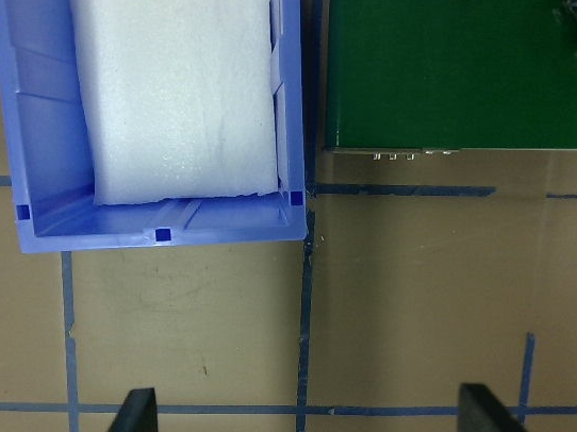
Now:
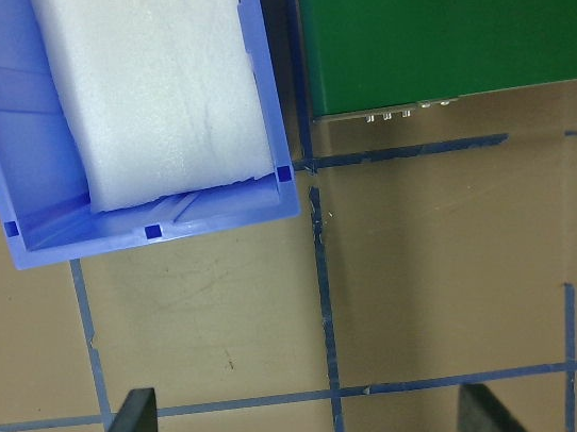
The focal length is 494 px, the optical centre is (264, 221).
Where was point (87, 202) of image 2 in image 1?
[91, 193]
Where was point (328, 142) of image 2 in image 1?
[331, 170]
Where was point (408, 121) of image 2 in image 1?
[409, 163]
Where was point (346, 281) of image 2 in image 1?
[328, 304]
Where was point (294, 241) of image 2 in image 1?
[284, 258]
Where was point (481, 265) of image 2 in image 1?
[455, 306]
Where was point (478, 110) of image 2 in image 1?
[473, 161]
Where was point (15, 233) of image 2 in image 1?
[26, 217]
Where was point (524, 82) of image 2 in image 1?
[521, 145]
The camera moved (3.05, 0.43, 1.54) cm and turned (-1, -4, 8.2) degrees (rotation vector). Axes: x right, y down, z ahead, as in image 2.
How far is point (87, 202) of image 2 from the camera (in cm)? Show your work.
Match in image 1: (91, 193)
Lens distortion: small
Corrected for the turn = (91, 193) rotated by (1, 4, -8.2) degrees = (126, 207)
Parallax in x = 126 - 87 = 39 px
Pixels from centre = 126 - 264 = -138 px
Depth = (focal length × move right - pixels from centre × move ahead) / parallax = (494 × 3.05 - (-138) × 1.54) / 39 = (1506.7 - (-212.52)) / 39 = 1719.22 / 39 = 44.1 cm
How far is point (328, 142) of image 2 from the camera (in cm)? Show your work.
Match in image 1: (331, 170)
Lens distortion: small
Corrected for the turn = (331, 170) rotated by (1, 4, -8.2) degrees = (358, 149)
Parallax in x = 358 - 328 = 30 px
Pixels from centre = 358 - 264 = 94 px
Depth = (focal length × move right - pixels from centre × move ahead) / parallax = (494 × 3.05 - 94 × 1.54) / 30 = (1506.7 - 144.76) / 30 = 1361.94 / 30 = 45.4 cm
